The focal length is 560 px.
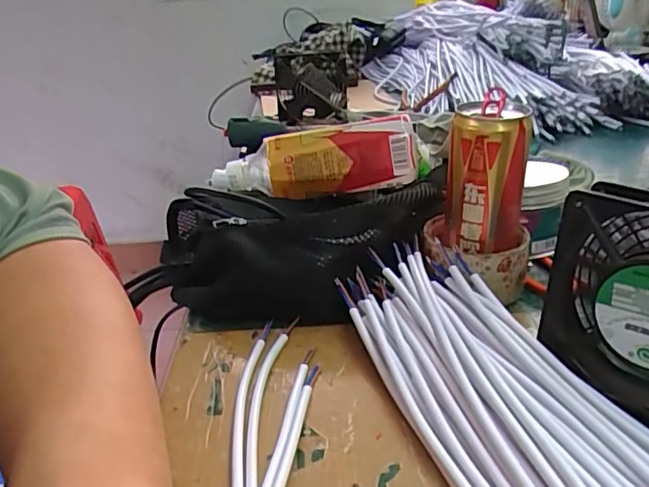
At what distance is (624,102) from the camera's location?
891 millimetres

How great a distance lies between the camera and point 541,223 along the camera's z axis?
465mm

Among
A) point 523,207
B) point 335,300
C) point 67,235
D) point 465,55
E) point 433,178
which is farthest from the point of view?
point 465,55

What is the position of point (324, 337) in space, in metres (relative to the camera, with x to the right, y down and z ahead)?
(0.000, 0.068, 0.405)

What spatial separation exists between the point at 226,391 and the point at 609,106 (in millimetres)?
824

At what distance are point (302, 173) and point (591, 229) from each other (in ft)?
0.903

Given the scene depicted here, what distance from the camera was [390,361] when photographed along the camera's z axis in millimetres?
362

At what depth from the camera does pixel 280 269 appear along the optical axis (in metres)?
0.415

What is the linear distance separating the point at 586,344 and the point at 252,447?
8.26 inches

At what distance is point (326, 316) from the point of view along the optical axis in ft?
1.387

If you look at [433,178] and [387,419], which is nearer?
[387,419]

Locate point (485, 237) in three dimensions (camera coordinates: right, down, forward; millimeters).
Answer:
(124, -5, 426)

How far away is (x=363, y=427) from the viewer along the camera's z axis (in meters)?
0.329

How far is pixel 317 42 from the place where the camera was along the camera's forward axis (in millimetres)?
1225

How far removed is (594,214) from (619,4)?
4.906 ft

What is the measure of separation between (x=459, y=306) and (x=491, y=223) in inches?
3.01

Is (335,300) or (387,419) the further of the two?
(335,300)

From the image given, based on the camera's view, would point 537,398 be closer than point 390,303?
Yes

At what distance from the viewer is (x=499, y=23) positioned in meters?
0.995

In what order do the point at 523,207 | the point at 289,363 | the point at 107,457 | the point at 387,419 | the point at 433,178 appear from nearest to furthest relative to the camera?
1. the point at 107,457
2. the point at 387,419
3. the point at 289,363
4. the point at 523,207
5. the point at 433,178

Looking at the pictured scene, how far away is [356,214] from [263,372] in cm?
14.2

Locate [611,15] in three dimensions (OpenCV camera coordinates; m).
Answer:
(0.772, -0.614, 1.496)

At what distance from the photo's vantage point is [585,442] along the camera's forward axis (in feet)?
0.914
